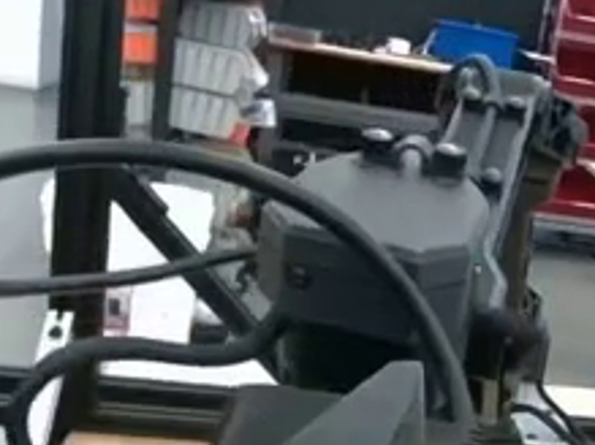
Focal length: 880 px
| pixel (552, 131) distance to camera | 50.6 centimetres |
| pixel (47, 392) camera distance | 70.4 centimetres |
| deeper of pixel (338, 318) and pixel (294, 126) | Pixel (294, 126) |
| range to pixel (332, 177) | 26.7 centimetres |
